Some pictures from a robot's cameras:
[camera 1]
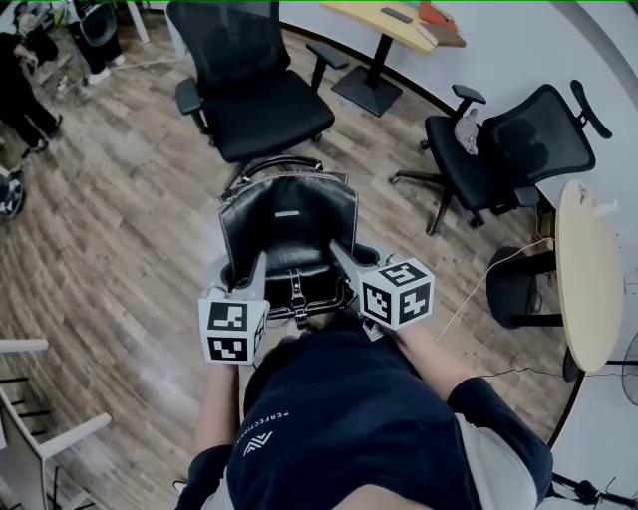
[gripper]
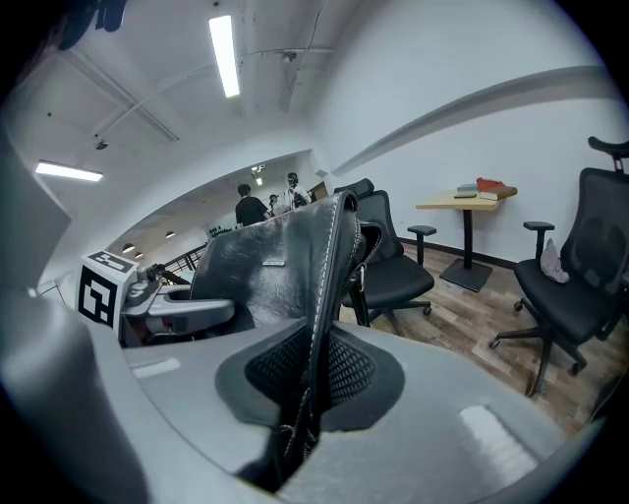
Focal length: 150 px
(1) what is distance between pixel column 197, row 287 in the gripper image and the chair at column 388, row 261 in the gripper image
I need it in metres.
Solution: Approximately 1.07 m.
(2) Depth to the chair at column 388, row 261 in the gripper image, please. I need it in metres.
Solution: Approximately 0.99 m.
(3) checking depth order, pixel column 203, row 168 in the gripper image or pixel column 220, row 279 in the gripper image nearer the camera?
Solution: I'd say pixel column 220, row 279 in the gripper image.
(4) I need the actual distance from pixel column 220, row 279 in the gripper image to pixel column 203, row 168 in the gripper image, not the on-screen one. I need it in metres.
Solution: approx 3.17 m
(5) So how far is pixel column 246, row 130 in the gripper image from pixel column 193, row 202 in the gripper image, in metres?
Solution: 4.14 m
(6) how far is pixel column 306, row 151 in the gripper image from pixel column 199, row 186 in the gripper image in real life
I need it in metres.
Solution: Somewhere around 2.21 m.
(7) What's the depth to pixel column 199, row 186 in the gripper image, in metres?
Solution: About 2.19 m from the camera.
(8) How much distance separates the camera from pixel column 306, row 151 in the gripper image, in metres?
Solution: Approximately 2.76 m.
